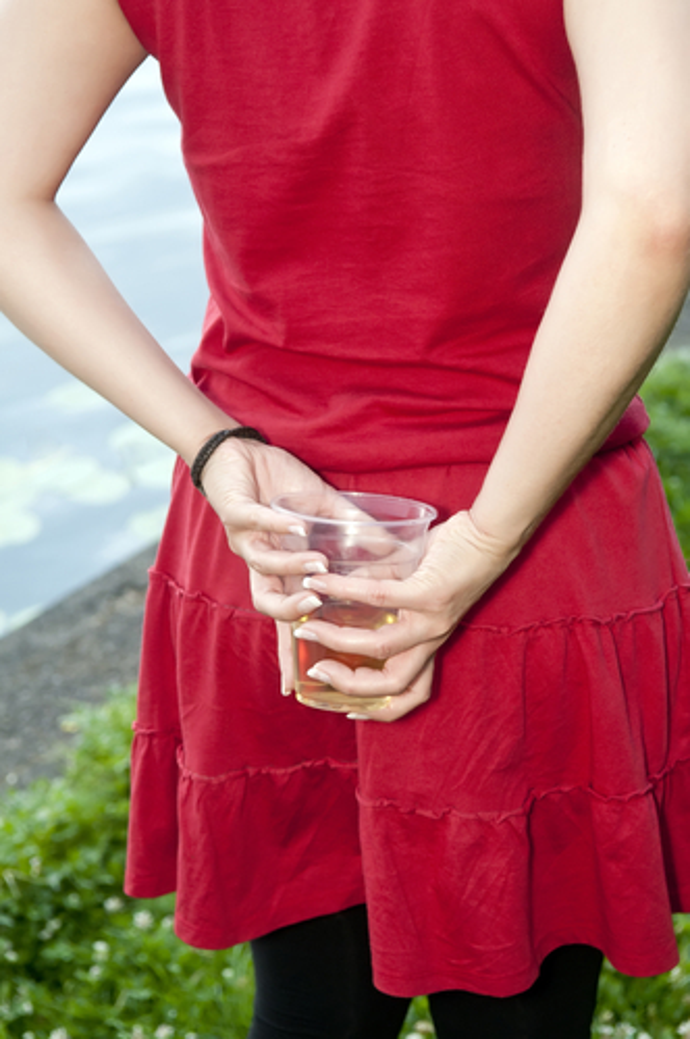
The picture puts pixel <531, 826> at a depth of 1.03 m.
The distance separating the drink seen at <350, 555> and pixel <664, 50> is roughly 0.32 m.
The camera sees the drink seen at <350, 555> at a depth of 0.98 m.
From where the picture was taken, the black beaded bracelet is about 1.02 m away.
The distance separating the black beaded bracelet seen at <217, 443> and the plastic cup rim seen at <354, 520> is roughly 0.10 m.
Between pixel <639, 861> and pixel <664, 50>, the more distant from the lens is pixel <639, 861>.
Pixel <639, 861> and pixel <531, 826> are 0.07 m apart.
